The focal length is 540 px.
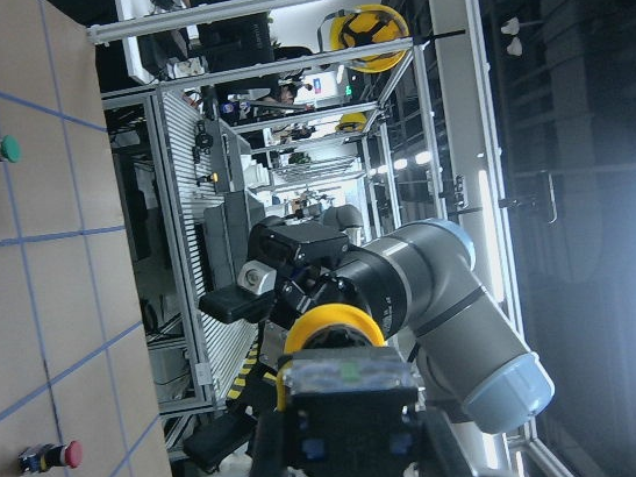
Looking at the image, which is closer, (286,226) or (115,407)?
(286,226)

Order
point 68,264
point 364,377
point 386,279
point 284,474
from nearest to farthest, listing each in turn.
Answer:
1. point 284,474
2. point 364,377
3. point 386,279
4. point 68,264

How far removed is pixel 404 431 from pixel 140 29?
4.490ft

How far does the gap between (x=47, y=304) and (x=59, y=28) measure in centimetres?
61.9

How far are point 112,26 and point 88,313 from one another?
0.70 meters

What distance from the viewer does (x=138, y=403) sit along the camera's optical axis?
1.25 m

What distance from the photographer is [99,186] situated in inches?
48.27

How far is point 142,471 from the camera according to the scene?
119.4cm

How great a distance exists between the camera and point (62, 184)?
1.05 m

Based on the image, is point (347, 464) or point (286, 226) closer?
point (347, 464)

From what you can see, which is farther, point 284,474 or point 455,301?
point 455,301

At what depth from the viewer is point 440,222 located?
0.53 metres

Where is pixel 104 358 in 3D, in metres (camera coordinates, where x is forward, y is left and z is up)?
(1.103, 0.442, -0.249)

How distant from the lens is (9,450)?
29.37 inches

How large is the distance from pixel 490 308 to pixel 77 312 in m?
0.82

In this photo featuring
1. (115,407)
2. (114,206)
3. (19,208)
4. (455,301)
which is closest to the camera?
(455,301)

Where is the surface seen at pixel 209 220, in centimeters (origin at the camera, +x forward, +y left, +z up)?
(216.7, 43.6, 7.3)

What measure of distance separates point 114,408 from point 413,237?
895mm

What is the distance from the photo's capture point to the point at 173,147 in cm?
199.2

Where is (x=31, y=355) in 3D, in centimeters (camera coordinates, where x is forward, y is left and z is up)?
(84.5, 45.4, -18.6)

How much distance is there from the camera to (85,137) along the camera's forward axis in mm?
1196

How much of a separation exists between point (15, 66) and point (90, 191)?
30.6cm

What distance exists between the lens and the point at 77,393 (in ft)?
3.17
